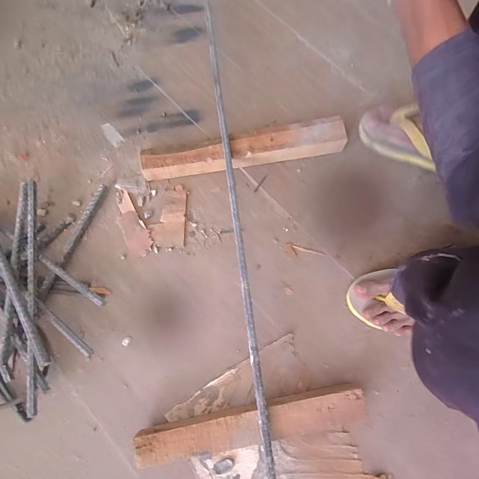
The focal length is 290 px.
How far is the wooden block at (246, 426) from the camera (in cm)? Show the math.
Edges: (133, 449), (365, 402)
True size: about 33.9 cm
Apparent size = sqrt((365 - 133)^2 + (449 - 402)^2) = 237 px
Distance from the camera = focal length * true size / apparent size = 290 * 33.9 / 237 = 41.5 cm
